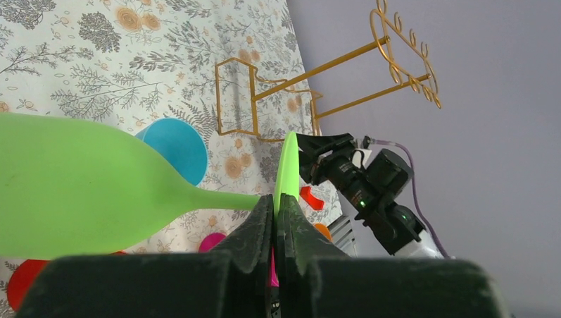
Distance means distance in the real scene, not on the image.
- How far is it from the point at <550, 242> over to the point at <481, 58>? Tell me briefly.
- approx 432 mm
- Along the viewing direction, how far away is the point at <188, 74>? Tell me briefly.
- Around 577 mm.
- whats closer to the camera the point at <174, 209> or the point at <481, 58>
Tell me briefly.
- The point at <174, 209>, it seems.
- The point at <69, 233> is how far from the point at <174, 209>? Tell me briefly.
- Looks like 46 mm.
